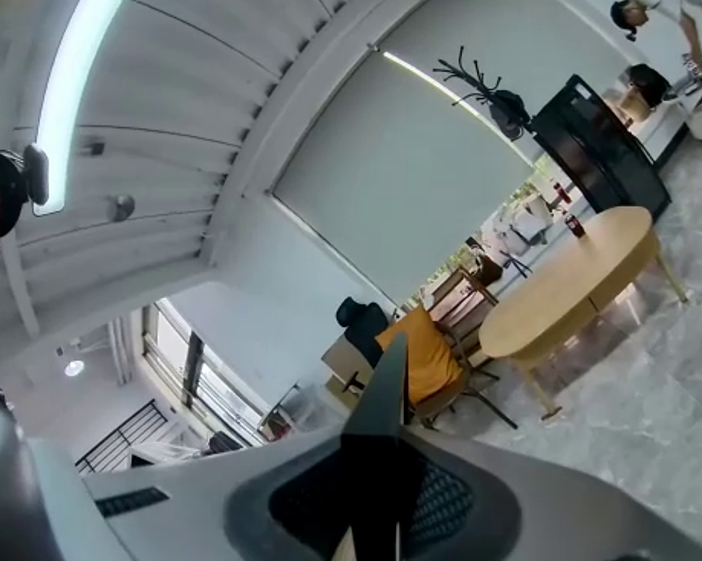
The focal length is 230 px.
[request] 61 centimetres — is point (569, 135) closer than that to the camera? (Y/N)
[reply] N
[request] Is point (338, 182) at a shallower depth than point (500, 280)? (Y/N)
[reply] N
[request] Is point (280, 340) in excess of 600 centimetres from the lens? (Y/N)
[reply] N
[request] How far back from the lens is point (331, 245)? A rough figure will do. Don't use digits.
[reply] Two hundred thirty-two centimetres
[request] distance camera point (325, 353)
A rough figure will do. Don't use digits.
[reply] Two hundred thirty-eight centimetres
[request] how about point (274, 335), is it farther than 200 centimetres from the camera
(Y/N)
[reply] Y
